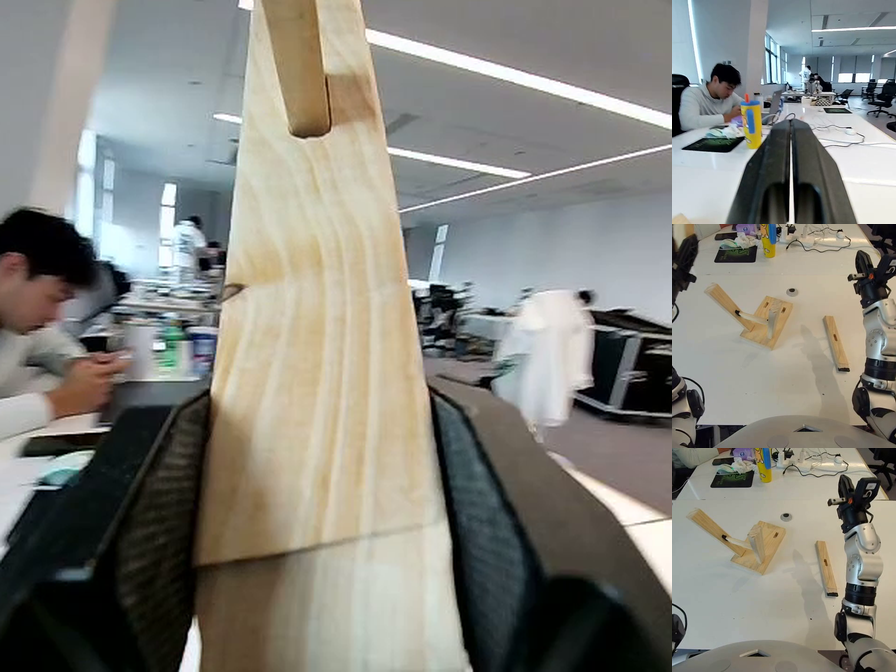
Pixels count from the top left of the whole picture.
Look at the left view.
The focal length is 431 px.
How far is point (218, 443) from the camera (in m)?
0.080
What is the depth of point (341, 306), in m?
0.089
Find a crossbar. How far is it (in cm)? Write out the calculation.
Location: (292, 55)
Endpoints: (273, 63), (322, 55)
Apparent size = sqrt((322 - 273)**2 + (63 - 55)**2) = 50 px
Physical size ~ 1.1 cm
Distance from the camera = focal length * physical size / apparent size = 431 * 1.1 / 50 = 9.5 cm
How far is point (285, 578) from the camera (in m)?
0.070
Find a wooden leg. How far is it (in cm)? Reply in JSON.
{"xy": [316, 328], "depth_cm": 8.8}
